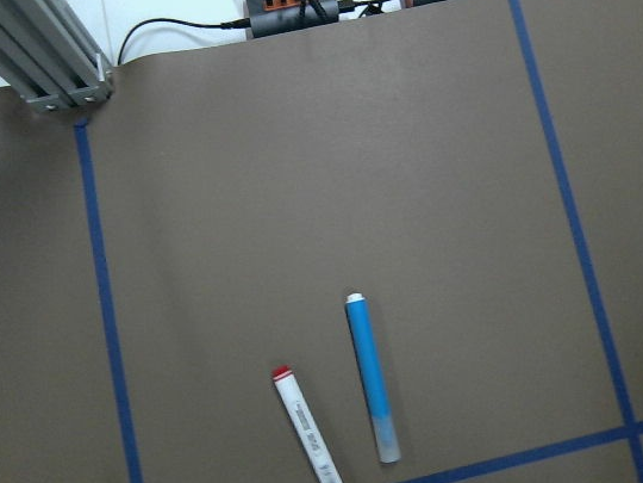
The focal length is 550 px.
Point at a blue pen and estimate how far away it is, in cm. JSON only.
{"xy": [388, 449], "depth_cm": 44.2}
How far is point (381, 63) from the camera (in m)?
0.487
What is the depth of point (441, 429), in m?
0.451
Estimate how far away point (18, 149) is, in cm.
46.0
